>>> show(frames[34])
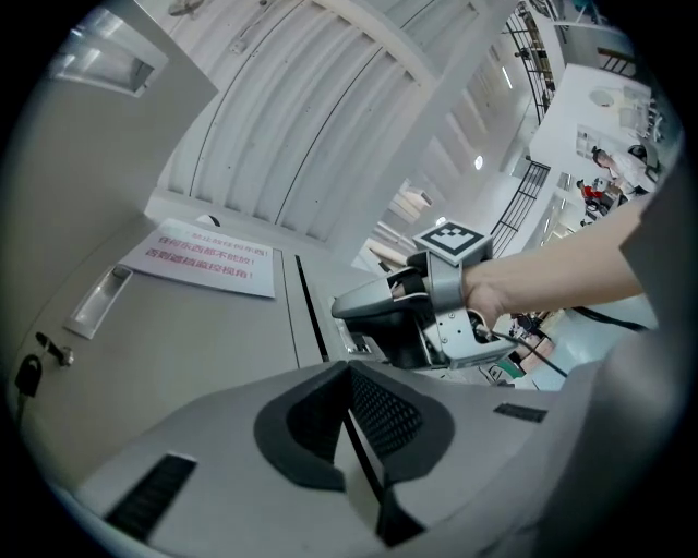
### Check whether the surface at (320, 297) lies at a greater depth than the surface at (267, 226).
No

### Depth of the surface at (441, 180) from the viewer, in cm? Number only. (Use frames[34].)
446.8

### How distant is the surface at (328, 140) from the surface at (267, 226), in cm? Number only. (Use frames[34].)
81.9

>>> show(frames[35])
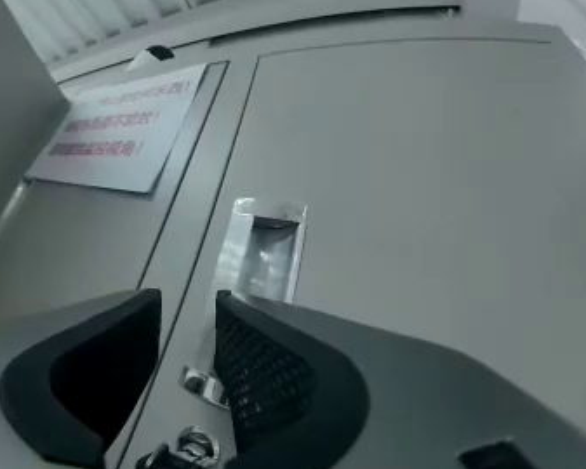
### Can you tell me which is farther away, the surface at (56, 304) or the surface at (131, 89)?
surface at (131, 89)

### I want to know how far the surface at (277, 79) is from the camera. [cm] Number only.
18.5

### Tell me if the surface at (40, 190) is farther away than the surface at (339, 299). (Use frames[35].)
Yes

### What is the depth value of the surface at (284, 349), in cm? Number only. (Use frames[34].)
16.4

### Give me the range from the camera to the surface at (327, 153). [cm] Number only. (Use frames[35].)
15.5

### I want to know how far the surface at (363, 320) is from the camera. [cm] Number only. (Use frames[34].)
18.4

